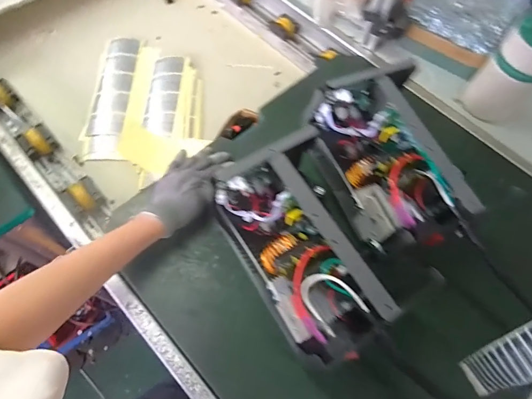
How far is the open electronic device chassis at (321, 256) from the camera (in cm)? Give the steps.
Edges: (236, 160), (355, 355)
Actual size ≈ 27.9 cm
Size in the image = √((355 − 236)² + (355 − 160)²) = 228 px
Focal length ≈ 340 px
Distance from the camera = focal length × actual size / size in the image = 340 × 27.9 / 228 = 41.6 cm
